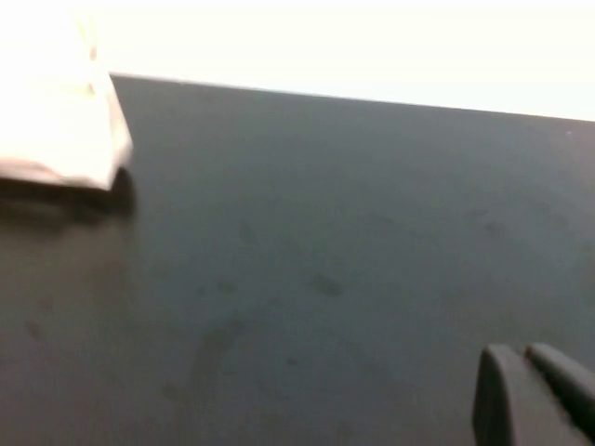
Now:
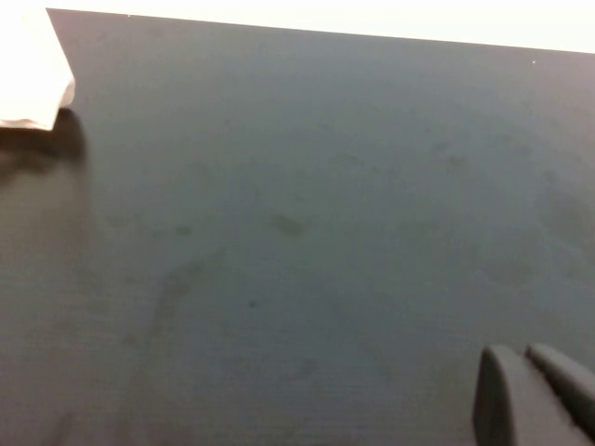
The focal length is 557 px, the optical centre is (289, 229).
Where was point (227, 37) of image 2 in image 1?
[271, 104]
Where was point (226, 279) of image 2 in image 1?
[265, 335]
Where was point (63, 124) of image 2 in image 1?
[119, 184]
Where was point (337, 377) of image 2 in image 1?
[373, 440]
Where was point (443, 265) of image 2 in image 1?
[482, 330]
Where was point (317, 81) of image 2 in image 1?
[356, 146]
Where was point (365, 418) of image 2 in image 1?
out of view
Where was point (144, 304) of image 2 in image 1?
[186, 356]
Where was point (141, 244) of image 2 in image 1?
[185, 298]
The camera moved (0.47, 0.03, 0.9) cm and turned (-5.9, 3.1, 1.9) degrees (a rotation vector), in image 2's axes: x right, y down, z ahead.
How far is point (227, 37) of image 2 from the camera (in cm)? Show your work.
Same point in image 1: (271, 104)
Lens distortion: small
With the camera's turn undone = (271, 104) rotated by (5.9, -3.1, -1.9) degrees = (235, 43)
Parallax in x = 235 - 227 = 8 px, too small to triangulate
Depth by eye ≈ 42.8 cm
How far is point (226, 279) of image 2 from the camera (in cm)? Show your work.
Same point in image 1: (265, 335)
Lens distortion: small
With the camera's turn undone = (265, 335) rotated by (5.9, -3.1, -1.9) degrees = (238, 278)
Parallax in x = 238 - 226 = 12 px
Pixels from centre = 238 - 289 = -51 px
Depth = (focal length × move right - pixels from centre × move ahead) / parallax = (557 × 0.47 - (-51) × 0.9) / 12 = (261.79 - (-45.9)) / 12 = 307.69 / 12 = 25.6 cm
